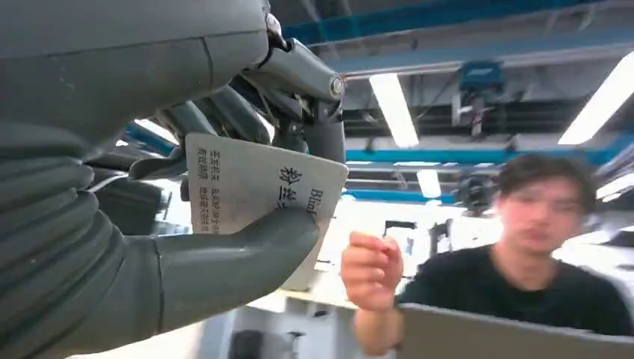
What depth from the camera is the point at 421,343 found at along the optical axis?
0.767 ft

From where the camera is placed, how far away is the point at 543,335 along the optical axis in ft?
0.687

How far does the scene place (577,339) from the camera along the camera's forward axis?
205 mm
